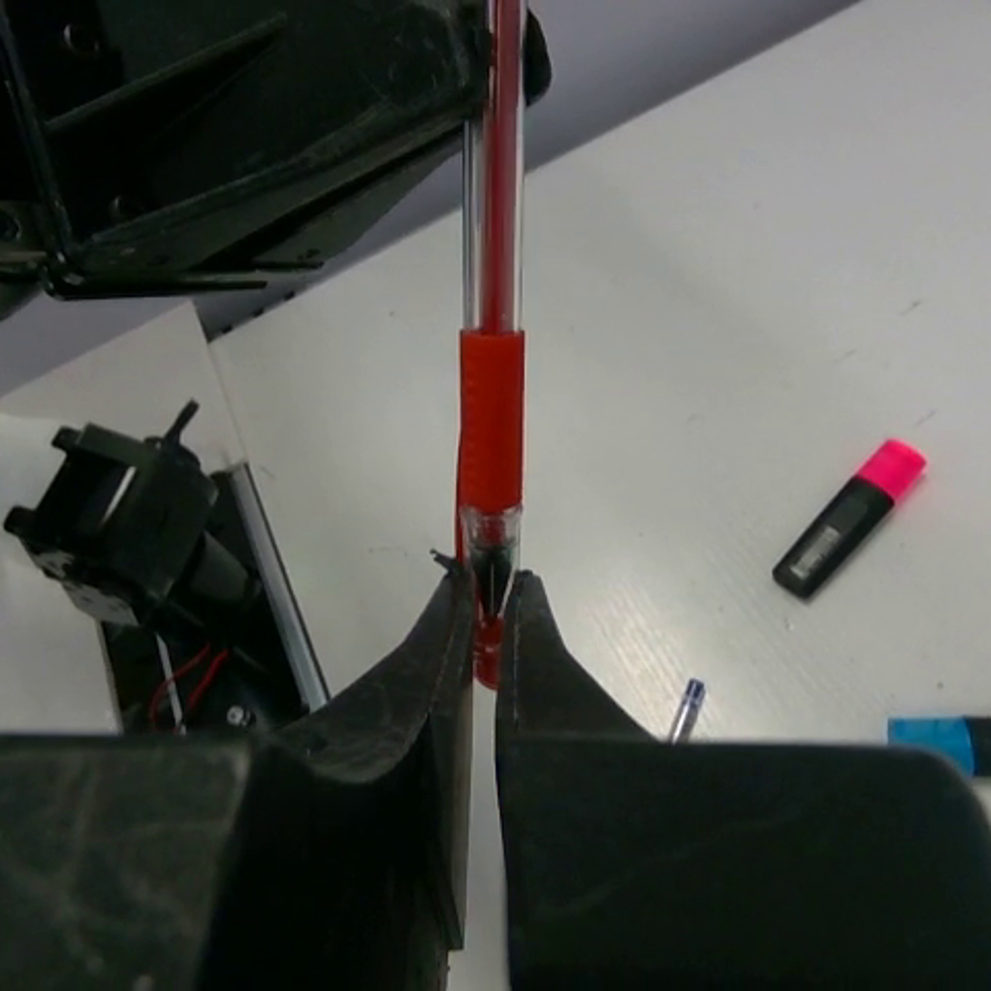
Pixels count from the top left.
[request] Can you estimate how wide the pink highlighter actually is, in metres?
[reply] 0.03 metres
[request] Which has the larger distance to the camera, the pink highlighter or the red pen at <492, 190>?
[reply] the pink highlighter
